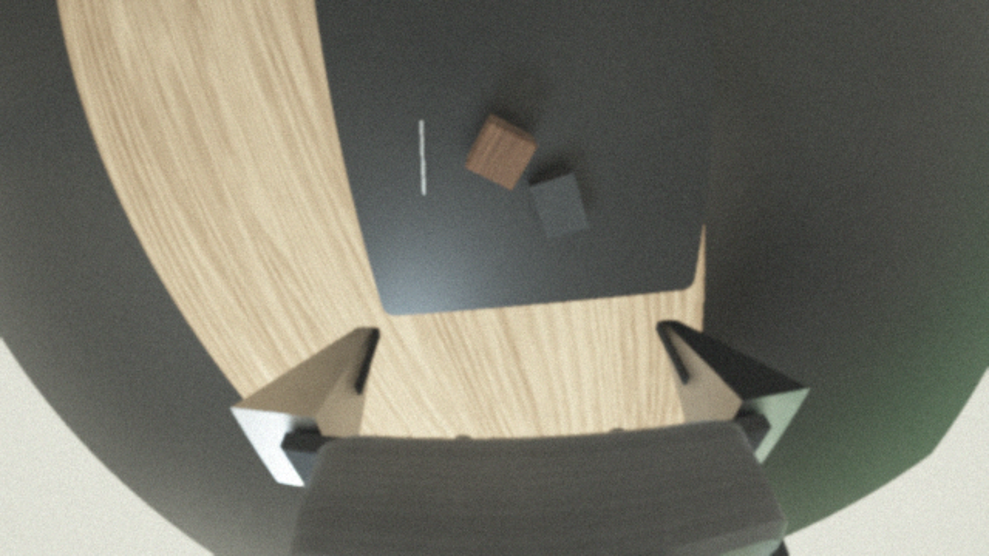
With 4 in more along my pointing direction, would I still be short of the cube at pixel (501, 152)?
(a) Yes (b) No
a

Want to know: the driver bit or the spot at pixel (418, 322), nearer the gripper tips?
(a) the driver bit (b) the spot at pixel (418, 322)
a

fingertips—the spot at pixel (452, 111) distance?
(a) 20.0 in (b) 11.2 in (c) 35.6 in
b

